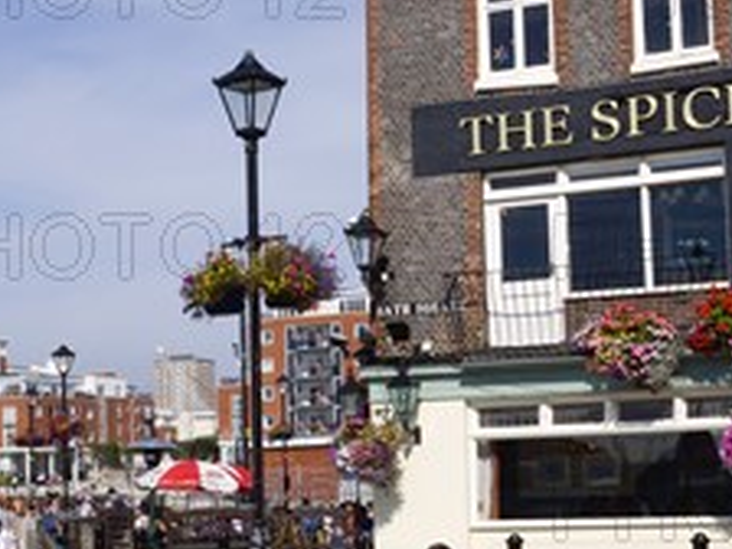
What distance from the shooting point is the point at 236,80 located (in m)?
16.9

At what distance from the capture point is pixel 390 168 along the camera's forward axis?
2519 cm

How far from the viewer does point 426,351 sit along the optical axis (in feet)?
79.4

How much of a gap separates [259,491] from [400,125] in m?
8.38

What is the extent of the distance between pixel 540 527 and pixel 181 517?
923 centimetres

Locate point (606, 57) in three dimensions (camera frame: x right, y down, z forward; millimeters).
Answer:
(3325, -3023, 24148)

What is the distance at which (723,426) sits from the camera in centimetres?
2250

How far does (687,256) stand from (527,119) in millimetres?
2985

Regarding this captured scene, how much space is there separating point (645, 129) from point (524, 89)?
6.08ft

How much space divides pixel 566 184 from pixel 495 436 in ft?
12.2

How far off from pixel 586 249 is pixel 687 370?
7.94ft

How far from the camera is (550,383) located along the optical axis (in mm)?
23410

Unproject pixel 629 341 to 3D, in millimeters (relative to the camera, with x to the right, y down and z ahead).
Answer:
(3360, 868, 22140)

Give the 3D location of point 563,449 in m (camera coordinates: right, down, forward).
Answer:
(2.72, 2.42, 23.70)

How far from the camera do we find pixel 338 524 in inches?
1228

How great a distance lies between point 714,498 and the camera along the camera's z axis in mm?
23027

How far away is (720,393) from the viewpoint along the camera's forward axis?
74.3ft

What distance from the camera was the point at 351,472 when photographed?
23712 mm
